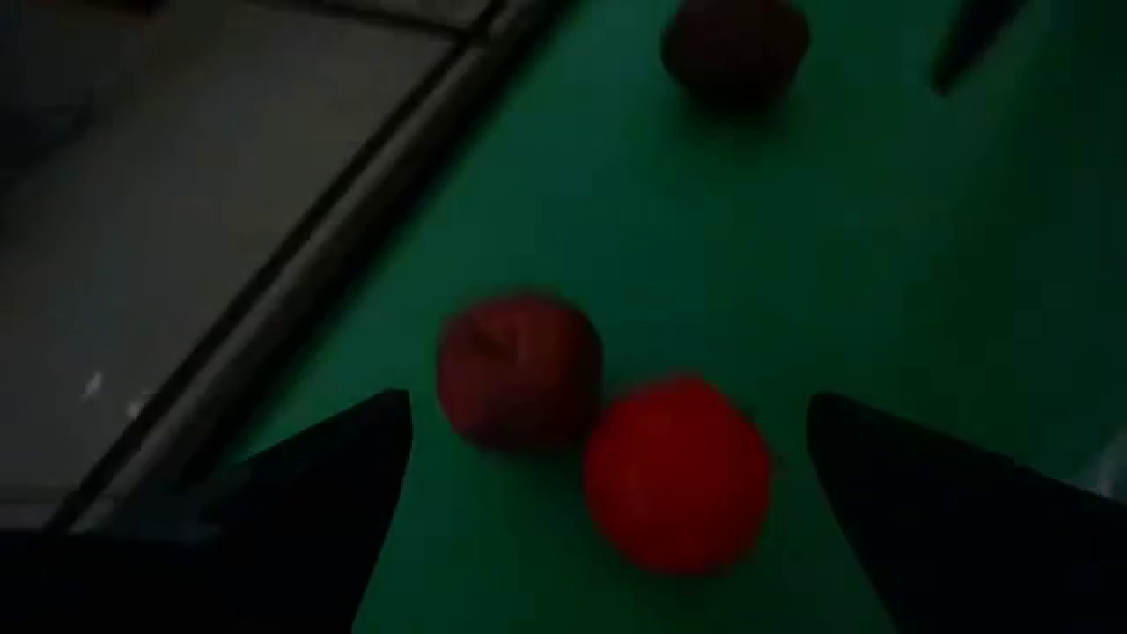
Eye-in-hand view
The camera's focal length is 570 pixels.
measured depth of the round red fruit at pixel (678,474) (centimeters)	18
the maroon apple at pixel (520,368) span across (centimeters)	6
